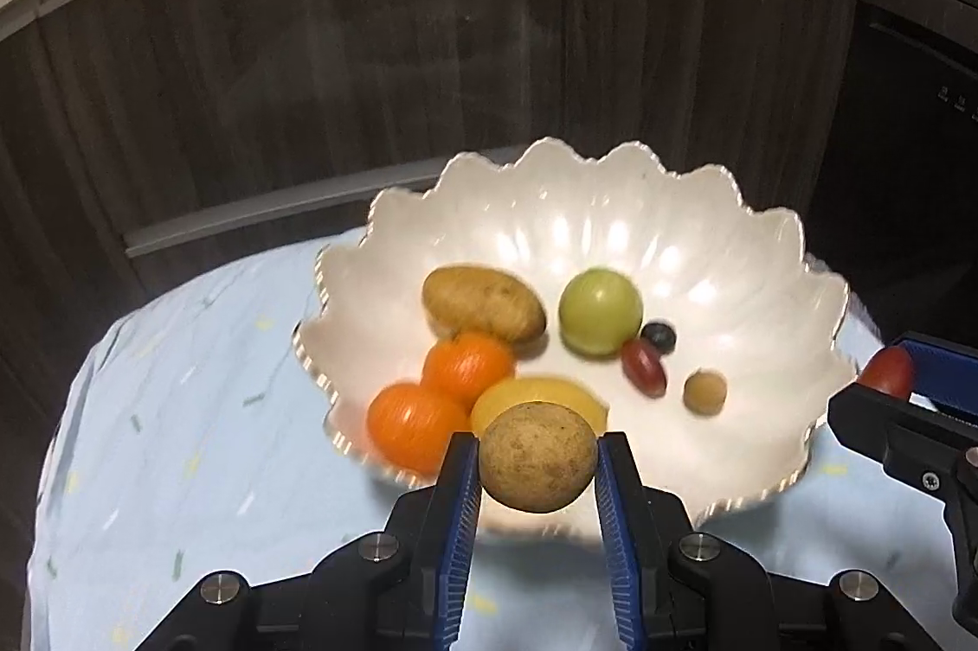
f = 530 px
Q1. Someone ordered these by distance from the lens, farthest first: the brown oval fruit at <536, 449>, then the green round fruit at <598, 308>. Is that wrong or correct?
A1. wrong

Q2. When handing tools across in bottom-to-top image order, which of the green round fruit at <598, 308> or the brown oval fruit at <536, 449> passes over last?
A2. the green round fruit

